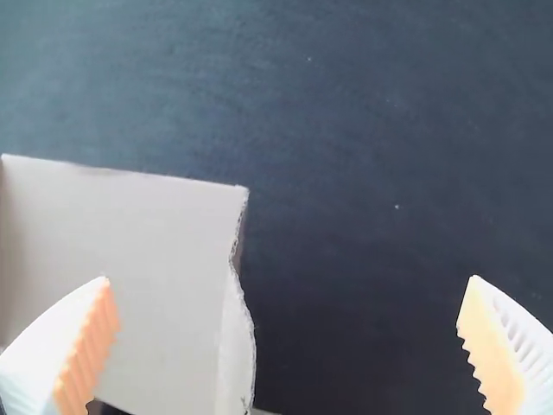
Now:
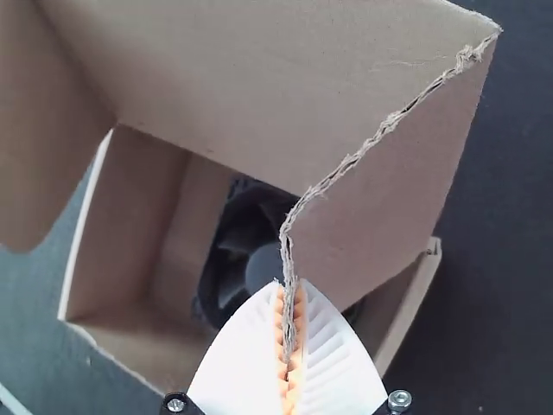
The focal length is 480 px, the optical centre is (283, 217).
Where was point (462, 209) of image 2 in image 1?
[299, 387]
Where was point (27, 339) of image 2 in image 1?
out of view
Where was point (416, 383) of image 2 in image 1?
out of view
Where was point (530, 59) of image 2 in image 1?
[350, 229]
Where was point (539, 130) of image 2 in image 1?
[366, 300]
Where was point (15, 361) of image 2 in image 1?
out of view
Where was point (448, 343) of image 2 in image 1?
out of view
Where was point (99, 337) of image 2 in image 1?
out of view
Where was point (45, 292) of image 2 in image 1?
out of view
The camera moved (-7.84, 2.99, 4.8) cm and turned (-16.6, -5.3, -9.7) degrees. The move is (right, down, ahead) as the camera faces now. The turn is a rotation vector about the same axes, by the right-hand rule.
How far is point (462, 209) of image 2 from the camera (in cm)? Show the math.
In image 1: (299, 387)
Lens distortion: too large to triangulate
Depth ≈ 26.3 cm
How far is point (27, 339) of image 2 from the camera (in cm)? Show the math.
In image 1: out of view, so can't triangulate
Depth ≈ 38.6 cm
